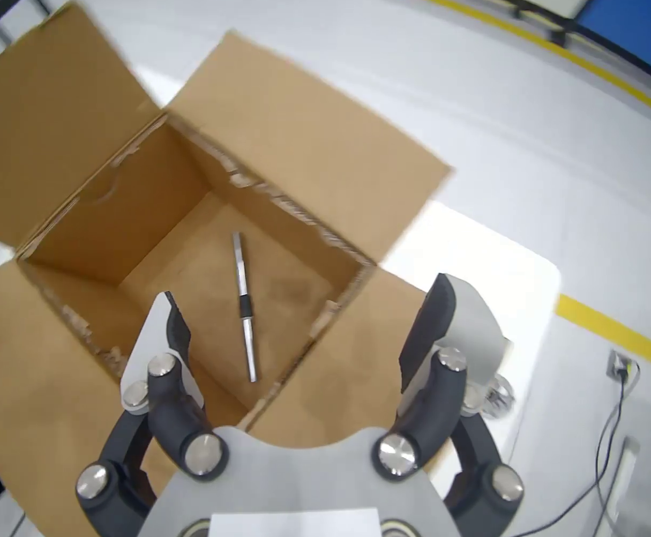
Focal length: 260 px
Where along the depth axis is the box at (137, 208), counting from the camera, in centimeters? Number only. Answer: 34.0
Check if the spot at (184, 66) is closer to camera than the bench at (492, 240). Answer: no
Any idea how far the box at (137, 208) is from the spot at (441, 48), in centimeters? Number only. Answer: 191.3
